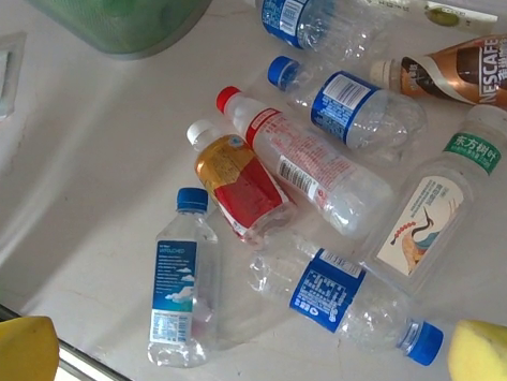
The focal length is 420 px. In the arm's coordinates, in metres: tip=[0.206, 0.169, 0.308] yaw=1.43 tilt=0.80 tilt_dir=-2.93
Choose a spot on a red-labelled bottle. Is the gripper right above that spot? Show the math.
Red-labelled bottle: pixel (239, 185)
Where the gripper would land: (361, 316)
Offset right in the image ≈ -0.097 m
Offset up in the image ≈ 0.109 m
Image right, in the arm's axes = (cos(yaw), sin(yaw)) = (cos(1.43), sin(1.43)) = (0.140, 0.990)
Image up, in the arm's axes = (-sin(yaw), cos(yaw)) = (-0.990, 0.140)
Move = offset right × image right + offset up × image up = -0.097 × (0.140, 0.990) + 0.109 × (-0.990, 0.140) = (-0.121, -0.081) m
Target = tip + move = (0.206, 0.169) + (-0.121, -0.081) = (0.085, 0.088) m
Length of the move = √((-0.121)² + (-0.081)²) = 0.146 m
Lined up (within 0.02 m)? 0.146 ≥ 0.02, so no
